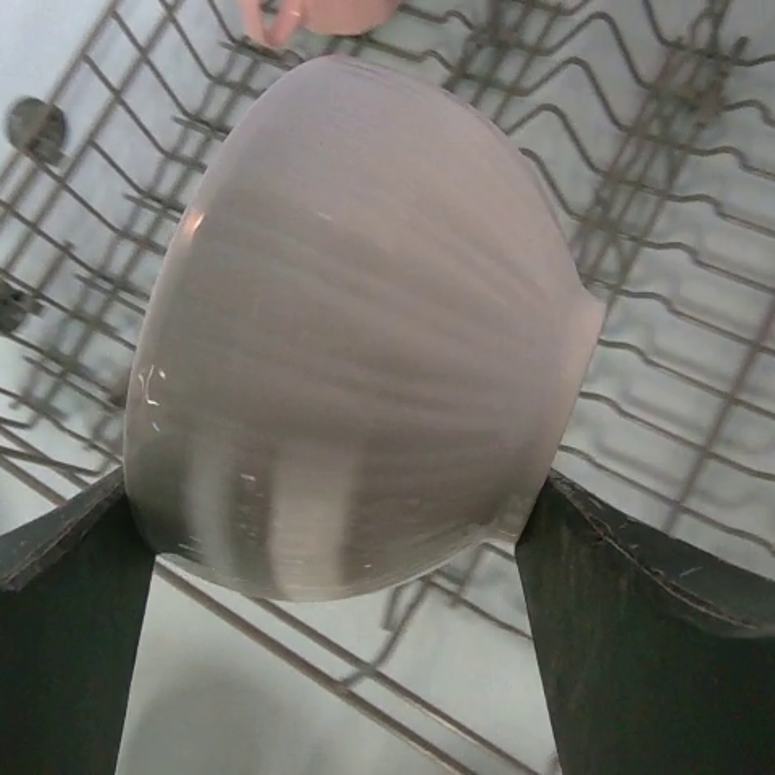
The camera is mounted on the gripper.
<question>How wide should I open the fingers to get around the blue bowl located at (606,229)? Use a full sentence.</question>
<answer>I can't answer that: there isn't a blue bowl in the photo.</answer>
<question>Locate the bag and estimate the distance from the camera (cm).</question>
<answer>The camera can't see the bag from here.</answer>
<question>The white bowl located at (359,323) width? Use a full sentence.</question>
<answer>The white bowl located at (359,323) is approximately 7.3 centimetres in width.</answer>
